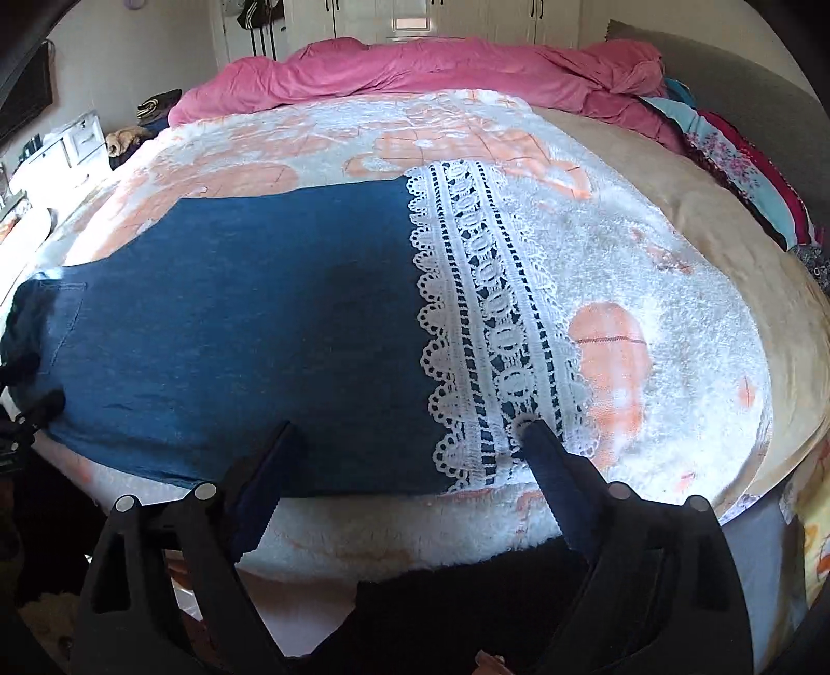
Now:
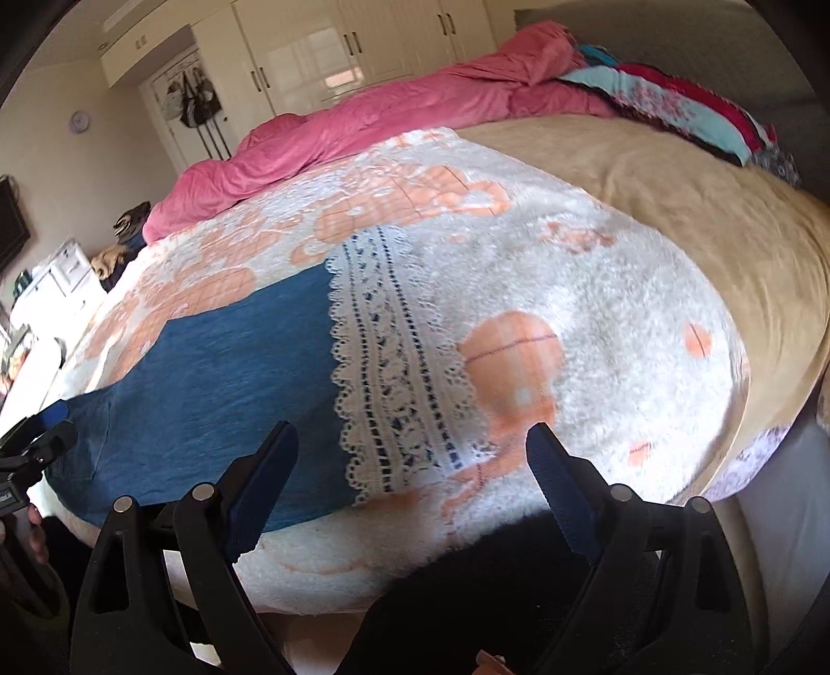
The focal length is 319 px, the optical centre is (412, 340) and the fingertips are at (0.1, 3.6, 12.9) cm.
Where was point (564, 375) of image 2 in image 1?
[652, 386]
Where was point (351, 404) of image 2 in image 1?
[445, 362]
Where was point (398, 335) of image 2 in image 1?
[511, 293]
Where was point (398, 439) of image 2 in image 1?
[508, 426]
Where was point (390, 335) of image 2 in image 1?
[497, 289]
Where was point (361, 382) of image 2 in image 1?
[459, 338]
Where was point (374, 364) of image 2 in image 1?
[477, 319]
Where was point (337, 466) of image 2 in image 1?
[420, 438]
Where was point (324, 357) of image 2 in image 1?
[401, 288]
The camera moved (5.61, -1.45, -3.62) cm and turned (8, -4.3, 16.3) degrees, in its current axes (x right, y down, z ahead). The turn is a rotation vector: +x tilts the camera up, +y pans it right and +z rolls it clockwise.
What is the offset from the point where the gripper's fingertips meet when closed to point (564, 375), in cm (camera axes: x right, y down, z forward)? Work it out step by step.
Match in image 1: (652, 386)
Lens distortion: too large to triangulate
Depth by eye ≈ 15.0 cm
Right of the camera ≈ 7.8 cm
Down from the camera ≈ 1.8 cm
From the fingertips = (right, down, depth) − fingertips = (7.8, 1.8, 15.0) − (0.1, 3.6, 12.9) = (7.7, -1.8, 2.1) cm
Is that point where the fingertips would close? no
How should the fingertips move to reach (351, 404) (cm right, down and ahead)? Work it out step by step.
Match in image 1: (445, 362)
Lens distortion: small
Corrected for the turn = (445, 362) rotated by (-8, 4.3, -16.3) degrees = (481, 393)
Parallax in x = 481 − 351 = 130 px
Pixels from centre = 481 − 412 = 69 px
Depth = (focal length × move right − pixels from centre × move ahead) ÷ parallax = (319 × 5.61 − 69 × (-3.62)) ÷ 130 = (1789.59 − (-249.78)) ÷ 130 = 2039.37 ÷ 130 = 15.7 cm
Right of the camera = (x − centre x) × depth ÷ focal length = (351 − 412) × 15.7 ÷ 319 = -3.0 cm
Down from the camera = (y − centre y) × depth ÷ focal length = (404 − 340) × 15.7 ÷ 319 = 3.1 cm
From the fingertips = (right, down, depth) − fingertips = (-3.0, 3.1, 15.7) − (0.1, 3.6, 12.9) = (-3.1, -0.5, 2.8) cm
Is that point where the fingertips would close? no
